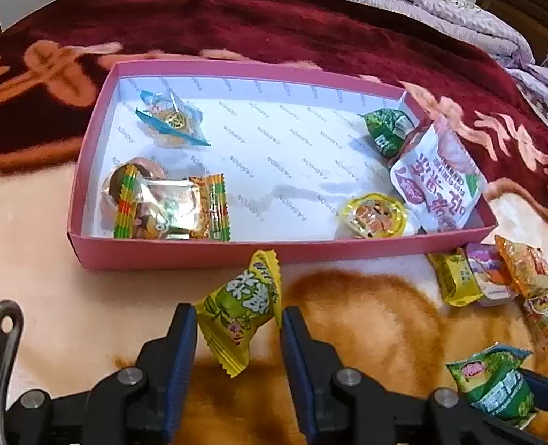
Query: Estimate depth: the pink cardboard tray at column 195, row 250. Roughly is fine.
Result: Approx. 15 cm.
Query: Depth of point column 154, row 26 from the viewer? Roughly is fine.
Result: Approx. 35 cm.
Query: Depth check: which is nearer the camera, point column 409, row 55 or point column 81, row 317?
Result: Point column 81, row 317.
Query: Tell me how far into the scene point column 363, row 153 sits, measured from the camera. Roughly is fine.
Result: Approx. 26 cm.
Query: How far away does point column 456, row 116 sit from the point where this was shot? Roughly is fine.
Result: Approx. 39 cm.
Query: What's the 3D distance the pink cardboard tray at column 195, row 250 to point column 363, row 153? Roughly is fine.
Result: Approx. 17 cm.
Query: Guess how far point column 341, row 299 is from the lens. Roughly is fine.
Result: Approx. 18 cm.
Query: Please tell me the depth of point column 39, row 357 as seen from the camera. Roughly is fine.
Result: Approx. 12 cm.
